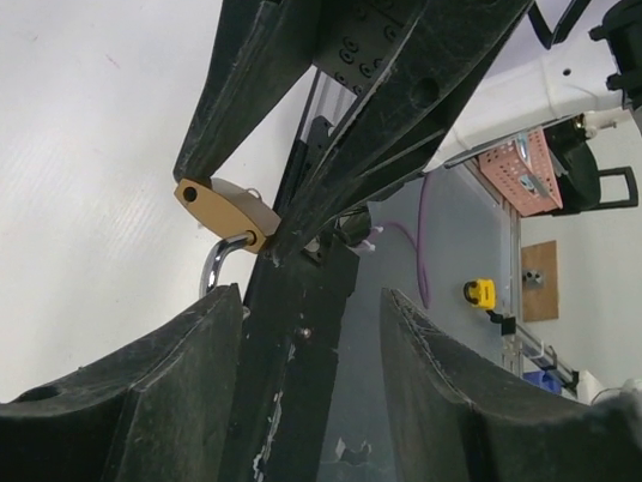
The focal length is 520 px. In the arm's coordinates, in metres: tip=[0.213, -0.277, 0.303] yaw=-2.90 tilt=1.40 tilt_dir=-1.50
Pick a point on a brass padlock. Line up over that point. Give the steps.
Brass padlock: at (224, 206)
Spot straight below the gripper: (2, 393)
Offset right in the picture ≈ -0.011 m (measured in the arm's xy plane; from this camera angle, the point appears right of the landing spot)
Offset up in the picture ≈ 0.037 m
Picture right, in the arm's axes = (cos(yaw), sin(yaw)) = (cos(-2.90), sin(-2.90)) = (-0.971, -0.239)
Picture up, in the arm's axes = (-sin(yaw), cos(yaw)) = (0.239, -0.971)
Move = offset right × picture right + offset up × picture up = -0.011 × (-0.971, -0.239) + 0.037 × (0.239, -0.971) = (0.020, -0.033) m
Goal = tip + move = (0.213, -0.277) + (0.020, -0.033) = (0.233, -0.310) m
Length of the move = √(0.020² + (-0.033)²) = 0.039 m
Lined up to begin with (within 0.02 m)? 0.039 ≥ 0.02, so no
